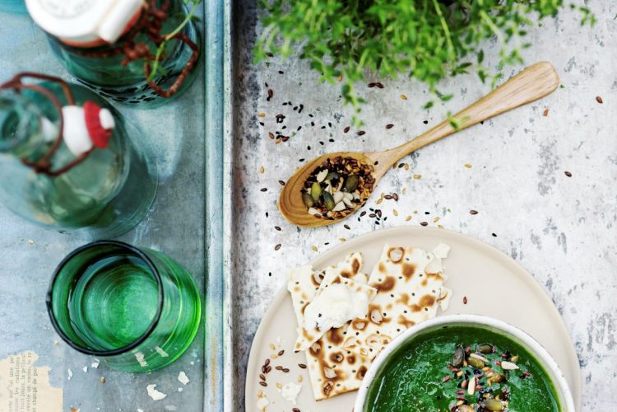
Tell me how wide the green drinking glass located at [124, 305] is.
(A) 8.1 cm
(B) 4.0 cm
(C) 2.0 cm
A
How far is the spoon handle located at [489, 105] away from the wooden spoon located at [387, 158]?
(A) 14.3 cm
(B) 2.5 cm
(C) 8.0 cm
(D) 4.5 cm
C
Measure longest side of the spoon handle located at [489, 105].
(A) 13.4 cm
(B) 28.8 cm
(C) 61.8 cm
A
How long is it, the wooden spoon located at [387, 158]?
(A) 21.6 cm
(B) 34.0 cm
A
